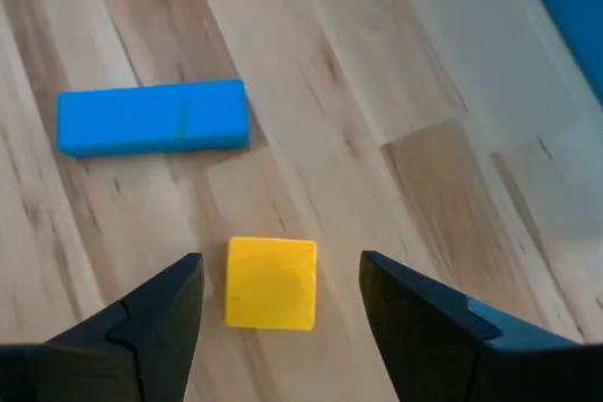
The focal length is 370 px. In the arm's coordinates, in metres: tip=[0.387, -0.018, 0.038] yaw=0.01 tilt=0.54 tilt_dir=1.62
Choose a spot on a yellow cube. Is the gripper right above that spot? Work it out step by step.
Yellow cube: at (269, 284)
Going straight down, the gripper lands at: (281, 267)
Gap right in the image ≈ -0.004 m
Gap up in the image ≈ -0.006 m
Image right, in the arm's axes = (cos(yaw), sin(yaw)) = (cos(0.01), sin(0.01)) = (1.000, 0.010)
Image up, in the arm's axes = (-sin(yaw), cos(yaw)) = (-0.010, 1.000)
Move = gap right × image right + gap up × image up = -0.004 × (1.000, 0.010) + (-0.006) × (-0.010, 1.000) = (-0.004, -0.006) m
Target = tip + move = (0.387, -0.018) + (-0.004, -0.006) = (0.383, -0.024) m
Distance to move = √((-0.004)² + (-0.006)²) = 0.007 m
Lined up (within 0.02 m)? 0.007 < 0.02, so yes
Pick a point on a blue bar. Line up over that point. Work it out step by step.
Blue bar: at (153, 115)
Going straight down, the gripper lands at: (281, 267)
Gap right in the image ≈ -0.051 m
Gap up in the image ≈ 0.061 m
Image right, in the arm's axes = (cos(yaw), sin(yaw)) = (cos(0.01), sin(0.01)) = (1.000, 0.010)
Image up, in the arm's axes = (-sin(yaw), cos(yaw)) = (-0.010, 1.000)
Move = gap right × image right + gap up × image up = -0.051 × (1.000, 0.010) + 0.061 × (-0.010, 1.000) = (-0.052, 0.060) m
Target = tip + move = (0.387, -0.018) + (-0.052, 0.060) = (0.335, 0.042) m
Distance to move = √((-0.052)² + 0.060²) = 0.079 m
Lined up already (within 0.02 m)? 0.079 ≥ 0.02, so no
